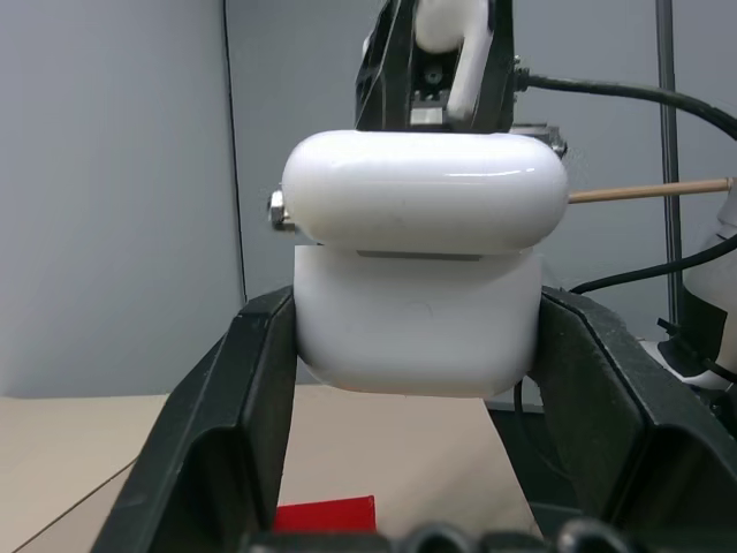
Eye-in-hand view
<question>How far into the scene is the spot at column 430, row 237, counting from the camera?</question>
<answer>7.8 centimeters.</answer>
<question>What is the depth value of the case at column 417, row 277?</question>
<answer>8.7 centimeters.</answer>
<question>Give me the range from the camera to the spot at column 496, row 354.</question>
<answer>8.4 centimeters.</answer>
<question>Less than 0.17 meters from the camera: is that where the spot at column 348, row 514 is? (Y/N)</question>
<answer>N.</answer>
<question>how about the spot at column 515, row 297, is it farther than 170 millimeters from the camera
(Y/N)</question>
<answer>N.</answer>
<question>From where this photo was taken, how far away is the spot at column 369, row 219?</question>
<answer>7.6 centimeters.</answer>
